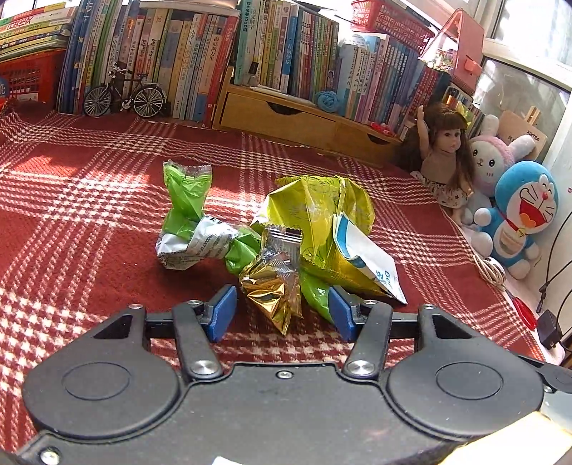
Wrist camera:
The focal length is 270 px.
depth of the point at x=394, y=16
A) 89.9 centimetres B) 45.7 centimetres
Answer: B
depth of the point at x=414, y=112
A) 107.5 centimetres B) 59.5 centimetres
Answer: B
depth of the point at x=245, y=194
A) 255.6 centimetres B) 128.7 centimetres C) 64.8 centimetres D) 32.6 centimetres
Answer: D
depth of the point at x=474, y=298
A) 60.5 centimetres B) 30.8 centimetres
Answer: B
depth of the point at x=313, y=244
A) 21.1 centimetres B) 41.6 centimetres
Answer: A
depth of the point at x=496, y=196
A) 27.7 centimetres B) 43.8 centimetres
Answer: B
